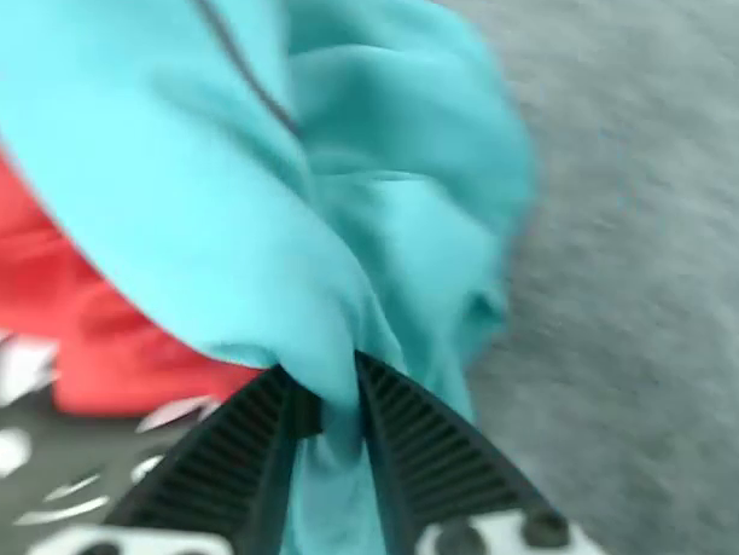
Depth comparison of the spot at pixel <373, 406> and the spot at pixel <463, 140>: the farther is the spot at pixel <463, 140>.
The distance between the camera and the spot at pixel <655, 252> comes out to 20cm.
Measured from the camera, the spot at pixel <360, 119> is 18cm away.
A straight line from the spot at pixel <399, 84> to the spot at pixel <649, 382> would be 14cm long.
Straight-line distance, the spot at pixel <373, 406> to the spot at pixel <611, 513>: 13cm.
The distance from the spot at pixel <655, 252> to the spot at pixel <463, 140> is 8cm.
